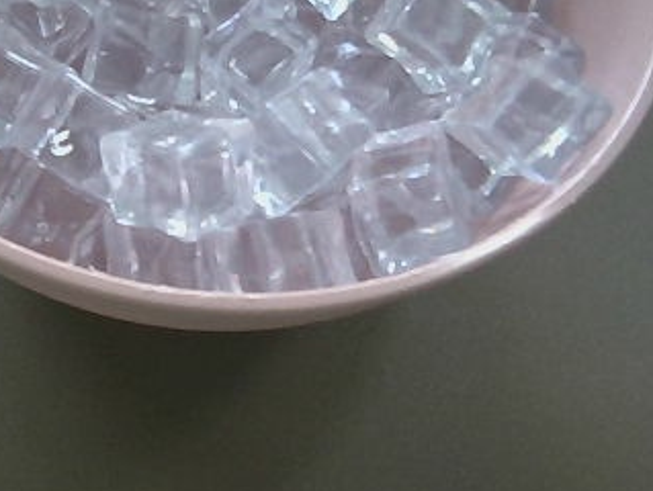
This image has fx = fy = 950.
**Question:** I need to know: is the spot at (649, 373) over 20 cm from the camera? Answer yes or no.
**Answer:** Yes

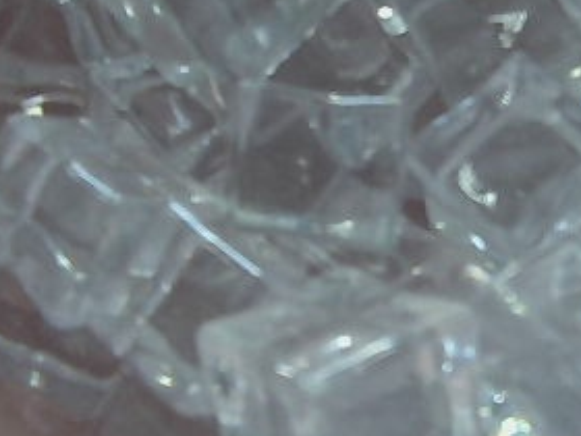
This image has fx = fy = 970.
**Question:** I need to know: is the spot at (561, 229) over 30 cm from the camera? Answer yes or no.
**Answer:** No

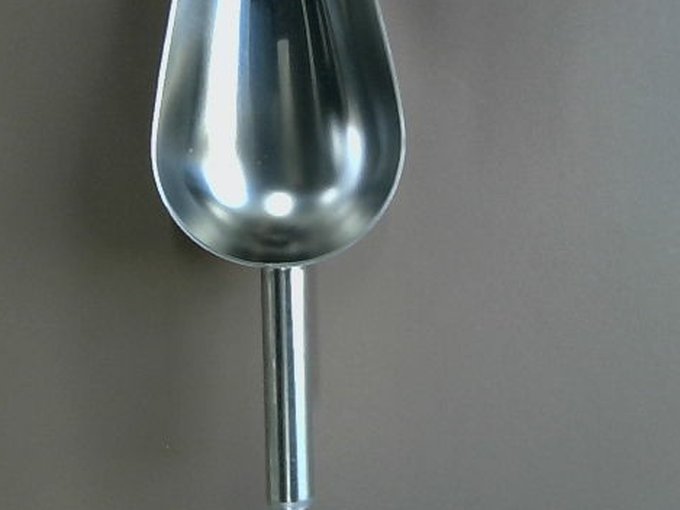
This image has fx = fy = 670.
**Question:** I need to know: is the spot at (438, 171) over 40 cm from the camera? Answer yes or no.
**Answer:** No

